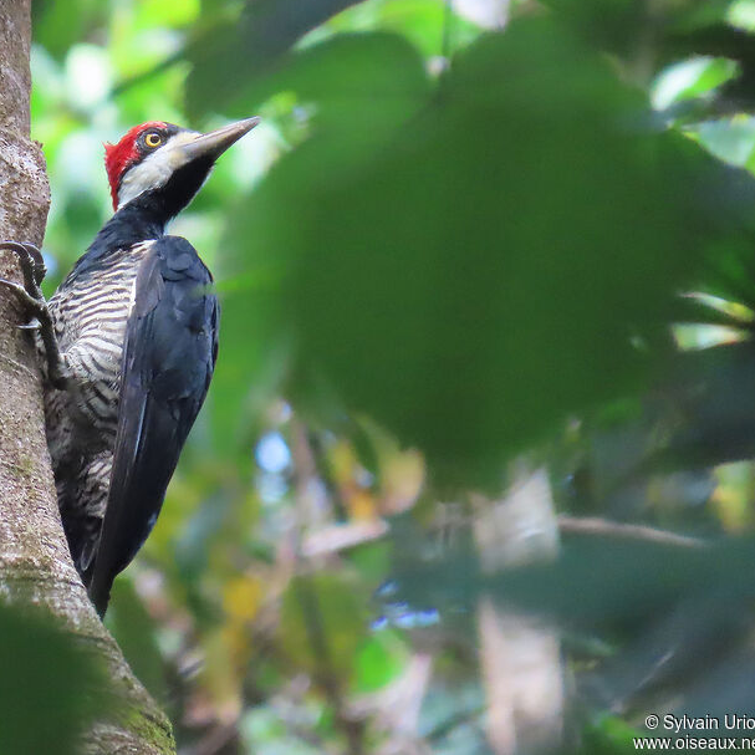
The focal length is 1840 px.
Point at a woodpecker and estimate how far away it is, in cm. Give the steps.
Pixel: (126, 348)
Edges: (100, 613), (159, 121)
Apparent span = sqrt((159 - 100)^2 + (613 - 121)^2) = 496 px
Physical span: about 26.0 cm
Distance from the camera = focal length * physical span / apparent span = 1840 * 26.0 / 496 = 96.5 cm
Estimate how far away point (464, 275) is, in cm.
36.4
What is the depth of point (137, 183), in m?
1.160
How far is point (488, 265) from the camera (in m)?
0.364
